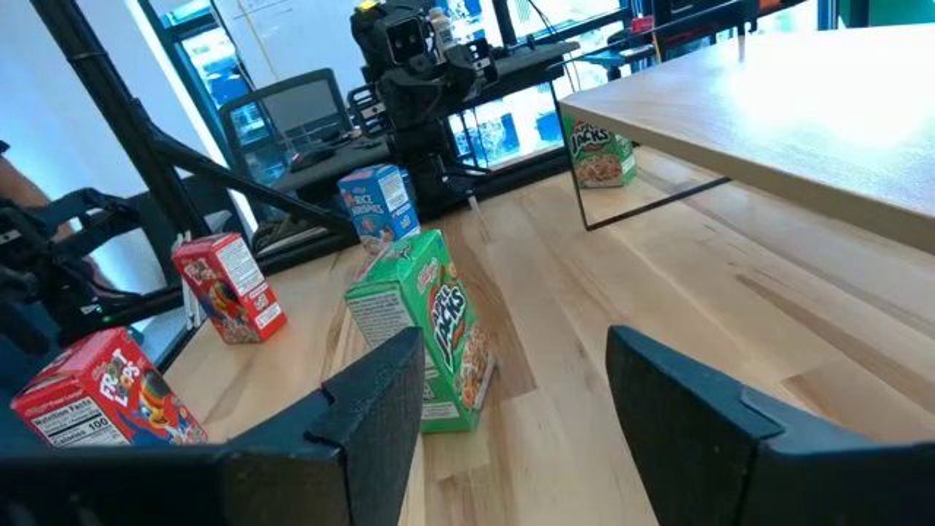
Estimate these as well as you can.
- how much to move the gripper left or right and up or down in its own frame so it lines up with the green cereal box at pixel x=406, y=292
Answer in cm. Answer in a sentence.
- It's 5.0 centimeters to the left and 5.5 centimeters down in the gripper's frame.
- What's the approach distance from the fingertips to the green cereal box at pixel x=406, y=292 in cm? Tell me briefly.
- 15.2 centimeters.
